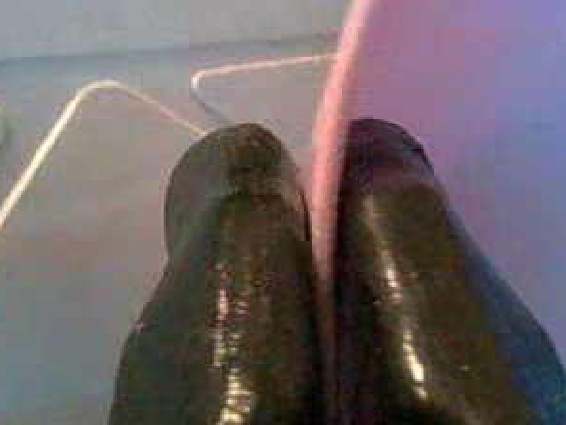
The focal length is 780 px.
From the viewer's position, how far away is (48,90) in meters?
0.116

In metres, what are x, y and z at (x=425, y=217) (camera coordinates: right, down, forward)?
(0.013, 0.000, 0.070)

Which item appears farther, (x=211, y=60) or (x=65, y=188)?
(x=211, y=60)

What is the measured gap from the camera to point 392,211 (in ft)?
0.232

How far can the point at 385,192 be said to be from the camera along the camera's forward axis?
0.073 metres

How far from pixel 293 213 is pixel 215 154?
0.77 inches

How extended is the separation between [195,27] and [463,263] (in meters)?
0.089

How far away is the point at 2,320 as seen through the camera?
0.102 metres

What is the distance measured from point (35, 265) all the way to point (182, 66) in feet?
0.154

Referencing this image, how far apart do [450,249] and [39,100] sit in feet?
0.235

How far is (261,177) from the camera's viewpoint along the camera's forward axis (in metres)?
0.076

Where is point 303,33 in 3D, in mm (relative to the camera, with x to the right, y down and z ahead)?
(4, -36, 156)

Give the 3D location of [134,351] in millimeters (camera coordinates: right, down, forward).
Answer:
(-12, 11, 65)

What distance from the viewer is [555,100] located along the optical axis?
13.1 centimetres

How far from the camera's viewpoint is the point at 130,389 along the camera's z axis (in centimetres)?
6.2

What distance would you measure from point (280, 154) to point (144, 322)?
26 mm

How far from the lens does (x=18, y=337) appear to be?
0.338 feet

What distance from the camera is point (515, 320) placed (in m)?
0.065
